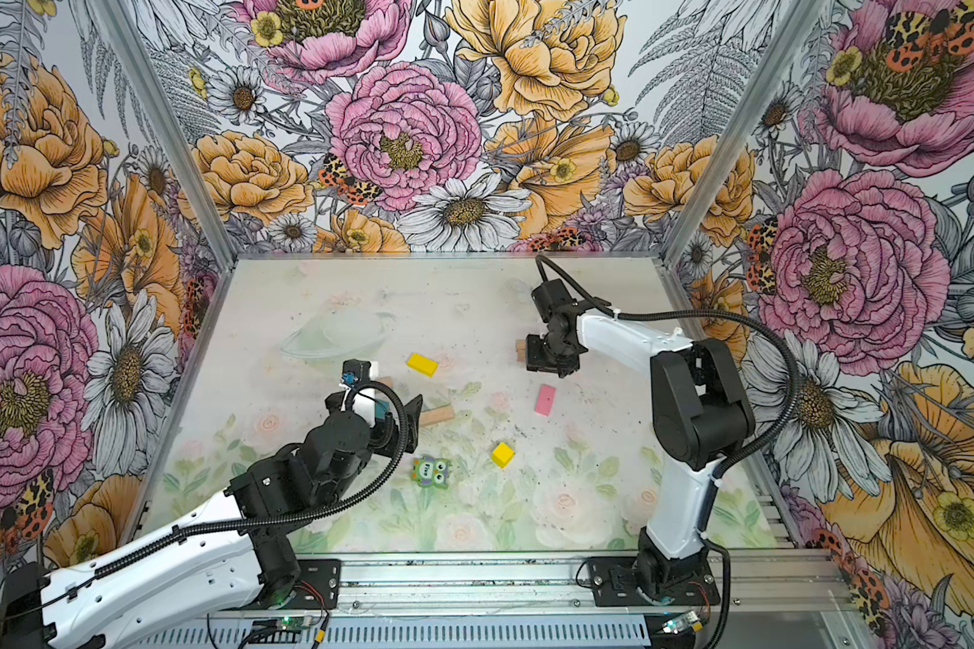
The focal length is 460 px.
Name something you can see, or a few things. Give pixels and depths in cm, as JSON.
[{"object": "aluminium rail", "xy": [370, 583], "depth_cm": 76.9}, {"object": "yellow rectangular block", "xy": [416, 361], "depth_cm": 102.7}, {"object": "yellow cube block", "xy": [503, 454], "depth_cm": 87.6}, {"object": "green owl toy", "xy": [427, 470], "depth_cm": 86.0}, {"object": "pink rectangular block", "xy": [544, 402], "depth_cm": 96.4}]
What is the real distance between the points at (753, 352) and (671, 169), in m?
0.444
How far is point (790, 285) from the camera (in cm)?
87.0
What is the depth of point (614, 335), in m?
0.649
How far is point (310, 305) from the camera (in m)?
1.134
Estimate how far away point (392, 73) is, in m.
0.913
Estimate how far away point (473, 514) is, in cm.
83.0
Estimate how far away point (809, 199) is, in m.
0.825
